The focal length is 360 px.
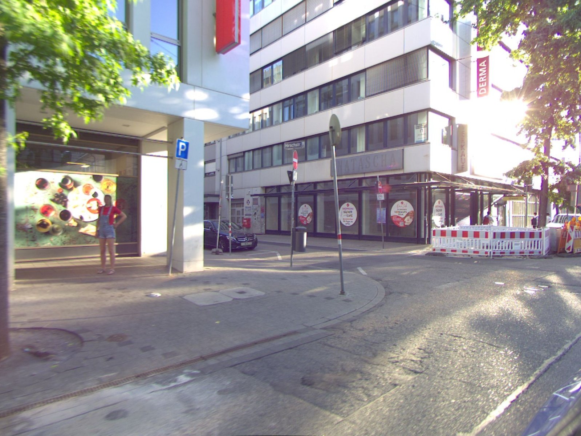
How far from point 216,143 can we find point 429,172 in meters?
20.6

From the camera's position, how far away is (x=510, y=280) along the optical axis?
28.7ft

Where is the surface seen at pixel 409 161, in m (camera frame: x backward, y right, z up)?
(-18.96, 6.16, 2.80)

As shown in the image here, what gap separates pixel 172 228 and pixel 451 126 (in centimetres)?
1694

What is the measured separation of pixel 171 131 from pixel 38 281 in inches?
182

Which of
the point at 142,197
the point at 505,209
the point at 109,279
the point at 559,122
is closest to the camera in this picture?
the point at 109,279

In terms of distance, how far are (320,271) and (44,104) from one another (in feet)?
24.2

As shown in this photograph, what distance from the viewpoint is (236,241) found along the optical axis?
53.5ft

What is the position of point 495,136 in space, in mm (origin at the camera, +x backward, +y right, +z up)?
(-24013, 13284, 5084)

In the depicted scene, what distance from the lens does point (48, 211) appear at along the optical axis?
1006 cm

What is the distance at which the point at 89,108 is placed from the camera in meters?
4.30

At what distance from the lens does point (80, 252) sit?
10613mm

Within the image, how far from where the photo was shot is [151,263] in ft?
31.9

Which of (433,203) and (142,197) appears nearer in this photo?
(142,197)

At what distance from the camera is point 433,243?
1874 centimetres

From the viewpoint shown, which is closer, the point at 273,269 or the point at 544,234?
the point at 273,269

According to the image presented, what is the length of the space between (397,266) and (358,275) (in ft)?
6.91

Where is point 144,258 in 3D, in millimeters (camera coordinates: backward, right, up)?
(-10969, -4522, -1191)

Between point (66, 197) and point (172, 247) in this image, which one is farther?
point (66, 197)

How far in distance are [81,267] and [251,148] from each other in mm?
21581

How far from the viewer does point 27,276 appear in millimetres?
7667

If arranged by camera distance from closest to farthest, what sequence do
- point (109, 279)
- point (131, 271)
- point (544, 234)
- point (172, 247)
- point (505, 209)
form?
point (109, 279) → point (131, 271) → point (172, 247) → point (544, 234) → point (505, 209)

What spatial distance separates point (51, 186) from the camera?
10.1 meters
